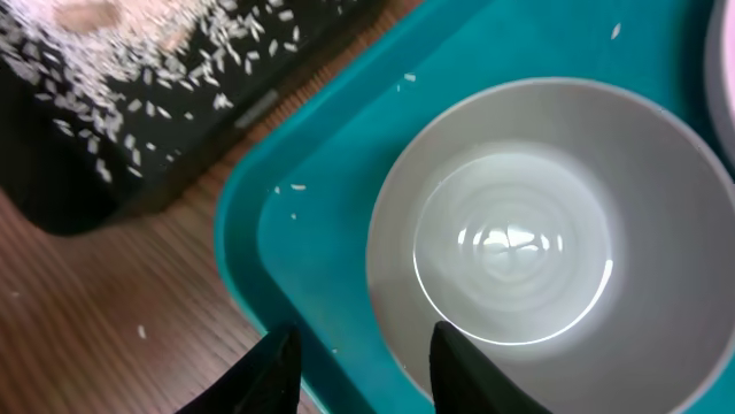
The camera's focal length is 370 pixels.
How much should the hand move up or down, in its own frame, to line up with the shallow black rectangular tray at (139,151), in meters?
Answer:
Nudge it 0.020 m up.
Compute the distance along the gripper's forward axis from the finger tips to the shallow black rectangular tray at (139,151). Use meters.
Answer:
0.105 m or so.
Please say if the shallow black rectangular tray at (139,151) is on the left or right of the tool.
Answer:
My answer: left.
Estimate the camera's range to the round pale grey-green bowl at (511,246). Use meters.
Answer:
Roughly 0.164 m.
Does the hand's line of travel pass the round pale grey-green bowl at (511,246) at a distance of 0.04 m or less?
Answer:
No.
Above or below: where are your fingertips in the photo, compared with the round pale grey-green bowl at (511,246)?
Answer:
In the photo, the fingertips are below the round pale grey-green bowl at (511,246).
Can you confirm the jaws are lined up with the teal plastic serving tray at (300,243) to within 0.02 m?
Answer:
No.
